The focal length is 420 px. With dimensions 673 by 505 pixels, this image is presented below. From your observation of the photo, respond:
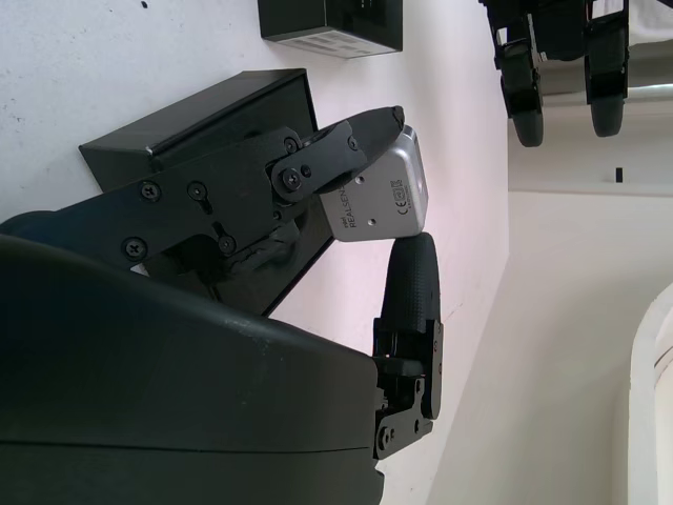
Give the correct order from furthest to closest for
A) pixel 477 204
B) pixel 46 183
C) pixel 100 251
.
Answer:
pixel 477 204 > pixel 46 183 > pixel 100 251

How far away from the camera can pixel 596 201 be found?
108.3 cm

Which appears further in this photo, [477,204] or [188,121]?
[477,204]

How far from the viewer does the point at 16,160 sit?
12.8 centimetres

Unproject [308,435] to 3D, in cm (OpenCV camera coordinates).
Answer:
(-0.7, 3.4, 7.8)

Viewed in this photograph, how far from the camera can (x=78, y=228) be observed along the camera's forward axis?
0.07 meters

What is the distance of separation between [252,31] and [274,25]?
1.2 cm

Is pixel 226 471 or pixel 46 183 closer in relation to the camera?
pixel 226 471

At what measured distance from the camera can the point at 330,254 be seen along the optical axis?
300mm

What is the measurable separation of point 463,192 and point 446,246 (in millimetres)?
90

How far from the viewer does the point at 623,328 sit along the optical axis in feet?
2.77

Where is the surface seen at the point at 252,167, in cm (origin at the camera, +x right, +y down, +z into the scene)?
(-2.1, -1.9, 9.2)

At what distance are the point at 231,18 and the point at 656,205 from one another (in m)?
1.20

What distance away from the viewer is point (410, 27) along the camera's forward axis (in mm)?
361

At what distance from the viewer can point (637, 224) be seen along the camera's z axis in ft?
3.33

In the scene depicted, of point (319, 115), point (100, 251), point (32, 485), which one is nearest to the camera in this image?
point (32, 485)

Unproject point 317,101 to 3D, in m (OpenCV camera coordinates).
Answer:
(-0.018, -0.096, 0.259)

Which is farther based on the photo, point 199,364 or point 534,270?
point 534,270

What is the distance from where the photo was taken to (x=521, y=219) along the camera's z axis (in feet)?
3.52

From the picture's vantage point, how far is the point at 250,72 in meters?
0.19

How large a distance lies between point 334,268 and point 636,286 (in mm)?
883

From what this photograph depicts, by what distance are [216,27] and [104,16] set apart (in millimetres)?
52
